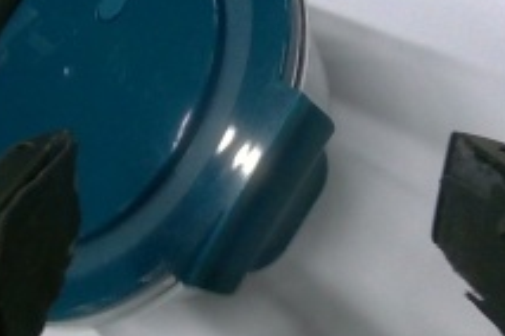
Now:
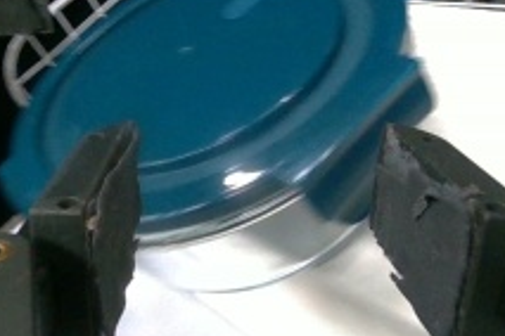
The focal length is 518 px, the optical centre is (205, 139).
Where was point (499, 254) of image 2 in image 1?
on the gripper
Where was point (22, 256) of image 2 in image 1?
on the gripper
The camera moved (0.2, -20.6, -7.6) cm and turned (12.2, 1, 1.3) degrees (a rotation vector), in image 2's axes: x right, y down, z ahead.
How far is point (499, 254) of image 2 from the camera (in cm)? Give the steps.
Same point in image 1: it moves with the camera, so can't triangulate
Estimated depth ≈ 7.1 cm
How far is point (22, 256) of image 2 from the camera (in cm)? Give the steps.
Same point in image 1: it moves with the camera, so can't triangulate
Estimated depth ≈ 6.8 cm
